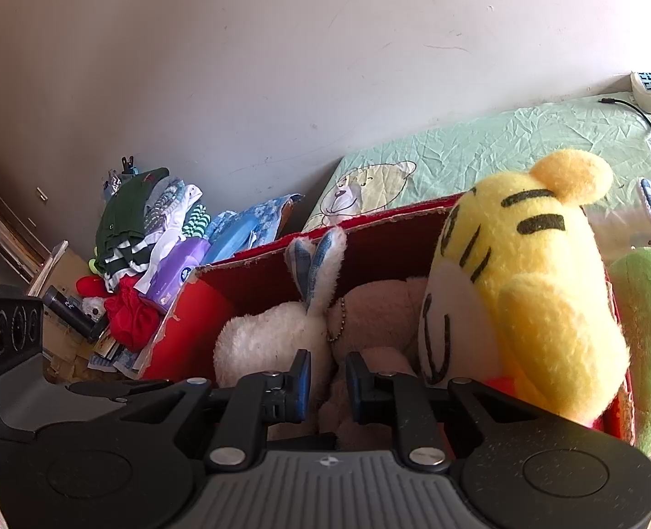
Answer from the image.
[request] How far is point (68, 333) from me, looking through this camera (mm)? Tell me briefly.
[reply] Approximately 912 mm.
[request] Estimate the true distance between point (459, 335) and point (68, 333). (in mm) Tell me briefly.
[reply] Around 1251 mm, point to point.
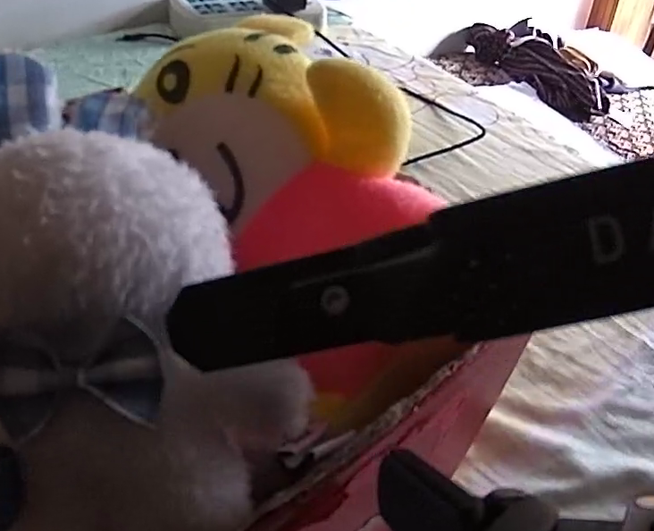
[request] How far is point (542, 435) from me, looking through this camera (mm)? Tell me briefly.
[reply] Approximately 338 mm.
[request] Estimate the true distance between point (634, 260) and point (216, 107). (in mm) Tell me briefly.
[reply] Around 178 mm, point to point.
